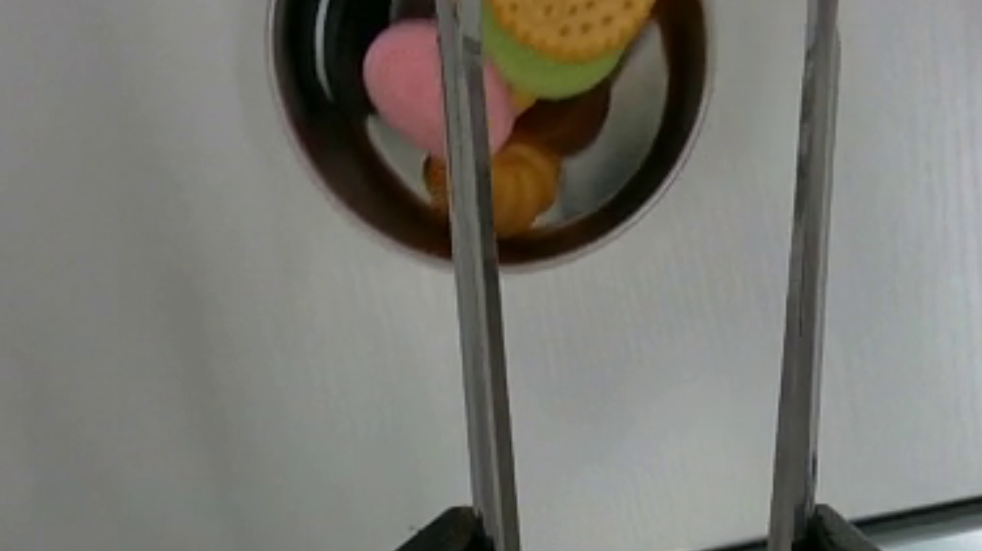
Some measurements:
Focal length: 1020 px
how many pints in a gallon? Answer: 8 pints
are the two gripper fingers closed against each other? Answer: No, there's a wide gap between them.
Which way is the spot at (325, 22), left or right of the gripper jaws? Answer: left
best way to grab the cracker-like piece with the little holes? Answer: light grip on its edges
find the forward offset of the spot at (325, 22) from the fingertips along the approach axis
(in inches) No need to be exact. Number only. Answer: 7
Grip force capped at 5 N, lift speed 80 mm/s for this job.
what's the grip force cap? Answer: 5 N
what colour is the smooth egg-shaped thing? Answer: pink
